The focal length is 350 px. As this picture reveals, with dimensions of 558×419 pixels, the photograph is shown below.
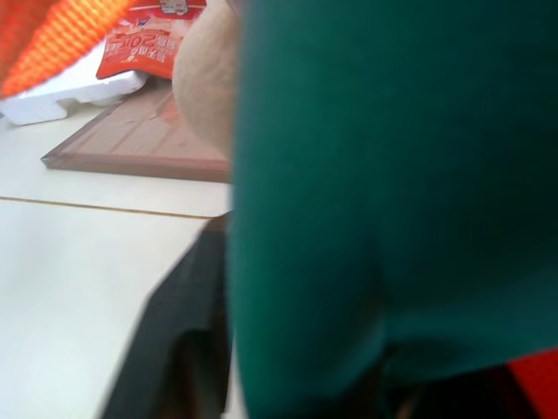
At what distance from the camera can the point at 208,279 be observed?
66mm

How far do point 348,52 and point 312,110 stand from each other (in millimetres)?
11

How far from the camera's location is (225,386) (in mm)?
68

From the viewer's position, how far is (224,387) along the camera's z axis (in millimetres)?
68

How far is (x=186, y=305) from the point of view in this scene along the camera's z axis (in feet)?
0.207

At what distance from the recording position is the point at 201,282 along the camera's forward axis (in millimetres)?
66

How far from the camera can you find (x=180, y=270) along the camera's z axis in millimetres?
71

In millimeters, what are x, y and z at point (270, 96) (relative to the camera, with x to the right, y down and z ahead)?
(-1, -20, 61)

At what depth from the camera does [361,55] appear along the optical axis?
55 millimetres

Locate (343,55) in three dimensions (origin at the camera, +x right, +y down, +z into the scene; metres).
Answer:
(0.011, -0.025, 0.056)

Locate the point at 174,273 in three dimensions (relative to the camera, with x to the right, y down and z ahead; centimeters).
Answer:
(-2.1, 1.4, 7.2)

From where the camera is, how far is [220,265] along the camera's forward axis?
6.8 centimetres

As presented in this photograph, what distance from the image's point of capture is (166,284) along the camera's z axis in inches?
2.76
